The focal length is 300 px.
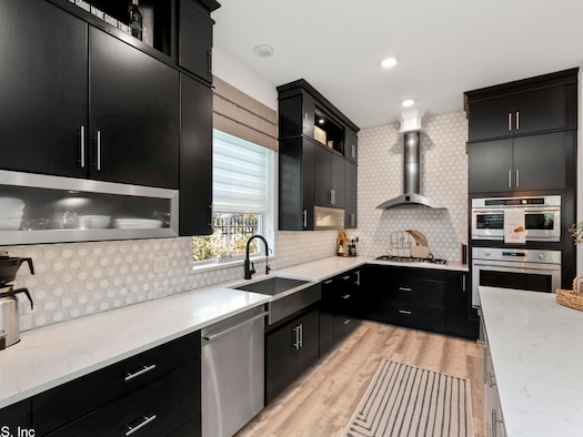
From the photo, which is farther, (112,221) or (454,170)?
(454,170)

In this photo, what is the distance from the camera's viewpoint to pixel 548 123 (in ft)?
10.7

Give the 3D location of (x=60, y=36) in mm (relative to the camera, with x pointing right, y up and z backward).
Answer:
(-956, 755, -1153)

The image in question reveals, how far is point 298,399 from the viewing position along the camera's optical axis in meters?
2.38

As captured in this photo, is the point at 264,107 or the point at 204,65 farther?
the point at 264,107

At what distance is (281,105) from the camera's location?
130 inches

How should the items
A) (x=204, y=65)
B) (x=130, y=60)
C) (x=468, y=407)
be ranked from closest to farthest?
(x=130, y=60) → (x=204, y=65) → (x=468, y=407)

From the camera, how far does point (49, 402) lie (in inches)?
37.0

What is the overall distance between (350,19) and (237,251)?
2140 millimetres

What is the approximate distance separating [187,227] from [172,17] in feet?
4.11

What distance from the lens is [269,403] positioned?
2.20 meters

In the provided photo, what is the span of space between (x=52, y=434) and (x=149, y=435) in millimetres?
450

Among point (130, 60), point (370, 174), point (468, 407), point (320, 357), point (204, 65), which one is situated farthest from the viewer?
point (370, 174)

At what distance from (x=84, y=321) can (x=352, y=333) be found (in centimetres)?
308

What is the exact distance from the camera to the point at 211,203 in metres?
1.97

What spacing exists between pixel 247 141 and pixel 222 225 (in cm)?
84

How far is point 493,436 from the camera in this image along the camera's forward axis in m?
1.34

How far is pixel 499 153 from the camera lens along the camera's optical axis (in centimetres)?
347

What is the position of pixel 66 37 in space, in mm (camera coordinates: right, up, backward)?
(-945, 760, -1169)

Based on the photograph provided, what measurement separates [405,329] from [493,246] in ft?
4.78

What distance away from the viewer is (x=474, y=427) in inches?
85.8

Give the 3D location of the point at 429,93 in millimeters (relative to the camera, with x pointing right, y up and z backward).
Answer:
(1578, 1451, -3602)
